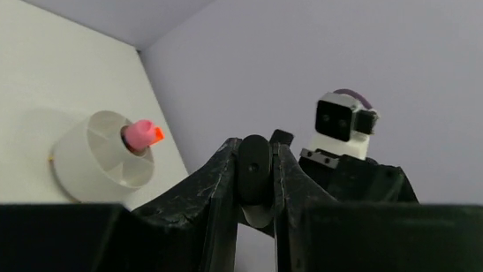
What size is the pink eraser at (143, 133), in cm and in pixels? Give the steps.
Actual span ≈ 5.2 cm
Edges: (126, 142), (156, 127)
Apparent span = √((156 − 126)² + (142 − 127)²) = 34 px
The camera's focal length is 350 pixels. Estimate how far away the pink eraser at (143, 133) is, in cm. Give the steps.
Distance = focal length × actual span ÷ apparent span = 350 × 5.2 ÷ 34 = 53.5 cm
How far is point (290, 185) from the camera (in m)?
0.094
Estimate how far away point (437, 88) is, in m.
0.783
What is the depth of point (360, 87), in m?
0.837
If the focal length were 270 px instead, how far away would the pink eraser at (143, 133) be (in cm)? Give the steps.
Distance = focal length × actual span ÷ apparent span = 270 × 5.2 ÷ 34 = 41.3 cm
